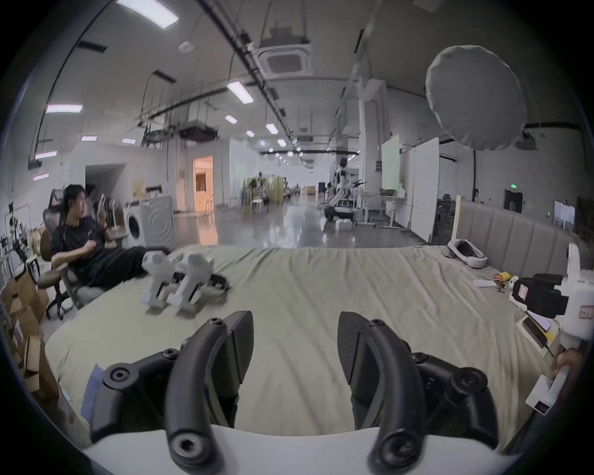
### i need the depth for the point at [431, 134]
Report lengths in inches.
From the viewpoint of this photo, the point at [431, 134] is 188.8 in away.

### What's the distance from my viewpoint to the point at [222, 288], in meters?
Seen from the camera, the point at [222, 288] lies at a depth of 0.576 m.

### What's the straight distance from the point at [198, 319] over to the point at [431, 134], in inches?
In the real scene, the point at [198, 319] and the point at [431, 134] are separated by 327.8 in, point to point.

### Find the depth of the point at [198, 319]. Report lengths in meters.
Relative to the camera, the point at [198, 319] sits at a depth of 0.421 m.

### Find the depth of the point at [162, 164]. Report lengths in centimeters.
Relative to the camera, the point at [162, 164] sits at a depth of 521.5 cm.

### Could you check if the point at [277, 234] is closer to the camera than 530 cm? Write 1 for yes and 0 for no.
1

